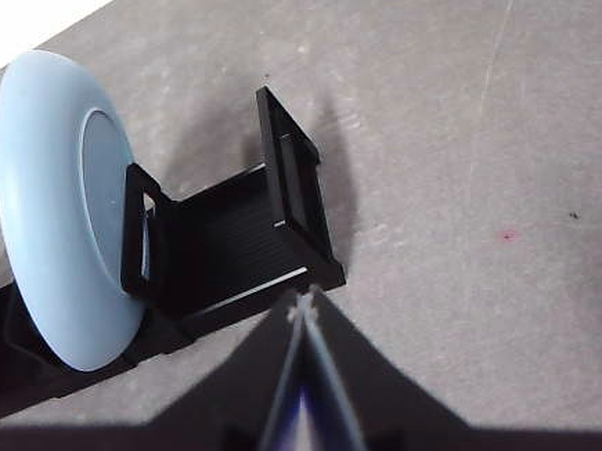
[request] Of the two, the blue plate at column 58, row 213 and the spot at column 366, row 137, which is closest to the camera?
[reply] blue plate at column 58, row 213
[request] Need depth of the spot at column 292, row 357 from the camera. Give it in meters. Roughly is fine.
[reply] 0.11
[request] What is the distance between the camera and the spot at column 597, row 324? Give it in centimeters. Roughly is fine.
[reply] 31
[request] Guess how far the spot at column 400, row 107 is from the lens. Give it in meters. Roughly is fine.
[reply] 0.45
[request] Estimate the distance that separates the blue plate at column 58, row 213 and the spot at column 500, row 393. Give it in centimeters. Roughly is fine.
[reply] 24
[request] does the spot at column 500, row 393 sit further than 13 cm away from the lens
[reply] Yes.
